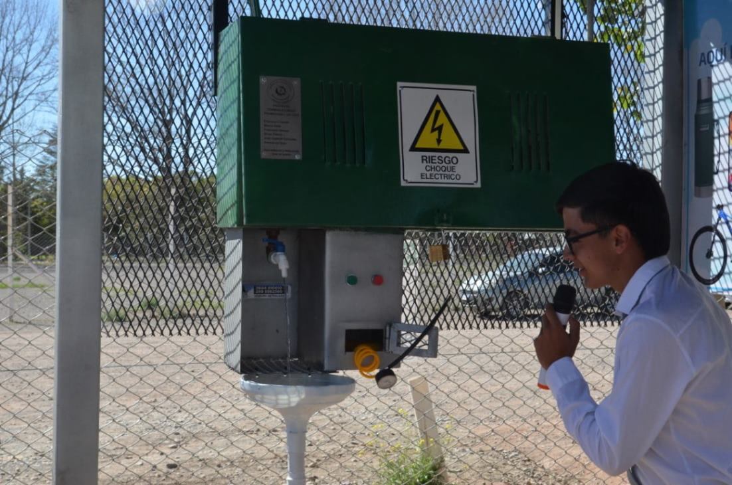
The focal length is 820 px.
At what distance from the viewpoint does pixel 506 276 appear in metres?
3.52

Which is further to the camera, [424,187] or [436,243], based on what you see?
[436,243]

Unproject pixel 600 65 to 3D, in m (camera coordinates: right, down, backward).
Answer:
(0.80, -0.61, -2.80)

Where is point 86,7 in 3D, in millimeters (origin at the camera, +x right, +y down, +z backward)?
(-804, -676, -2357)

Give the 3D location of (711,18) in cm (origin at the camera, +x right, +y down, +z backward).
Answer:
(123, -80, -292)

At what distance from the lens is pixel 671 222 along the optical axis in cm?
308

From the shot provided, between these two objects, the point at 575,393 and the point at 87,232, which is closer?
the point at 575,393

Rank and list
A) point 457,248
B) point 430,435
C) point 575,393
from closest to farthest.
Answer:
point 575,393 → point 457,248 → point 430,435

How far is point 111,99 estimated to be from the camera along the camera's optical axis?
299cm

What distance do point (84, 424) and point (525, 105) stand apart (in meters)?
1.70

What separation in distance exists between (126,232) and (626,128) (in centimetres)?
213

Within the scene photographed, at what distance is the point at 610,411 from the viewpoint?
179 centimetres

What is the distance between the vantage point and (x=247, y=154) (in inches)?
94.7

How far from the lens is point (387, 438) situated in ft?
20.1

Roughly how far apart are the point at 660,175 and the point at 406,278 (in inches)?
43.2

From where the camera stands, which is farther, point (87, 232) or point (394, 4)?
point (394, 4)

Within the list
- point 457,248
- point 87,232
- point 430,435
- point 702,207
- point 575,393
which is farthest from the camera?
point 430,435

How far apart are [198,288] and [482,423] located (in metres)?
3.82

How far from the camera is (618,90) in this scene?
3586 millimetres

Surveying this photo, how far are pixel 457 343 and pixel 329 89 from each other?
909 centimetres

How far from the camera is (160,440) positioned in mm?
5961

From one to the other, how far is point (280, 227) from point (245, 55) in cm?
53

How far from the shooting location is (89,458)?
2352mm
